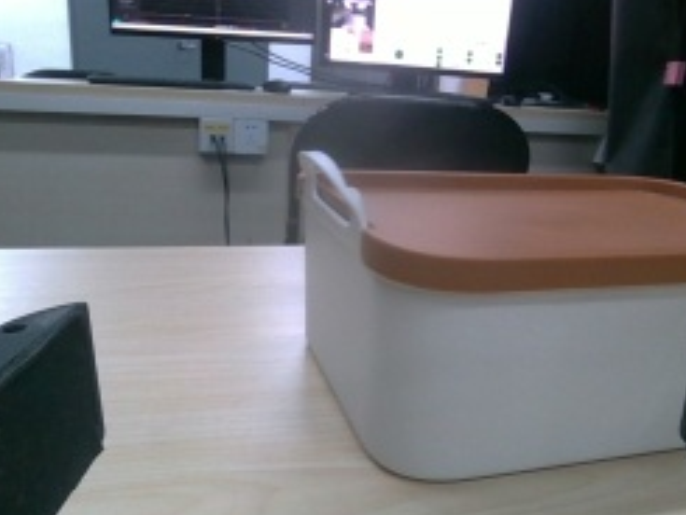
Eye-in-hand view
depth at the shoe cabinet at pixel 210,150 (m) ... No shoe cabinet in this image
